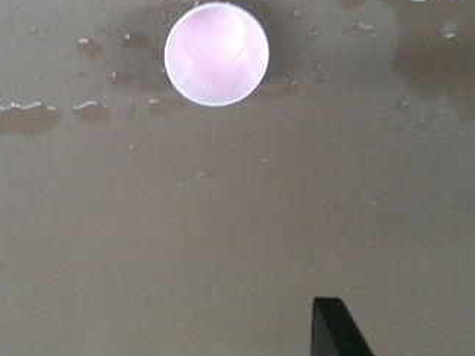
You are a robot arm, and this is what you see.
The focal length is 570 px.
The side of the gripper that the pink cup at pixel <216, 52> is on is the right.
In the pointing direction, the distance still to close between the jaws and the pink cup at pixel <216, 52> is 28 cm.
